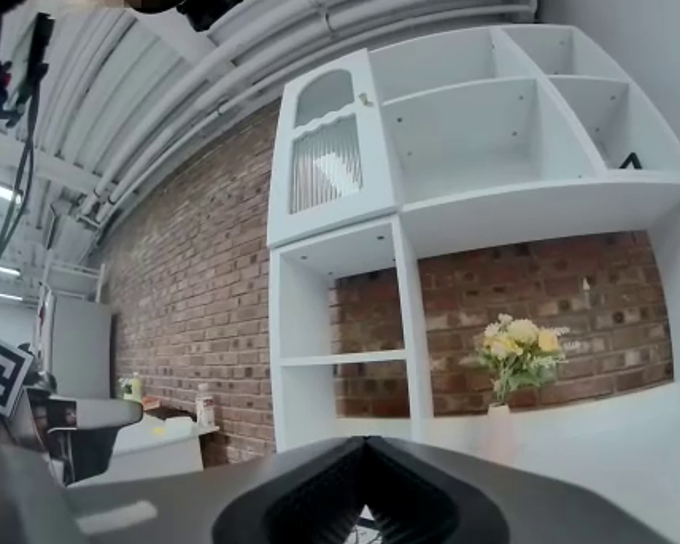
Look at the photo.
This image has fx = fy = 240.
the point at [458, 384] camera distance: 55 centimeters
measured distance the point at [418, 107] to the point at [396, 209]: 32 centimeters
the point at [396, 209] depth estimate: 42 centimeters
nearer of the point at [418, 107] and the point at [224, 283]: The point at [418, 107]
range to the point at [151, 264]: 149 centimeters
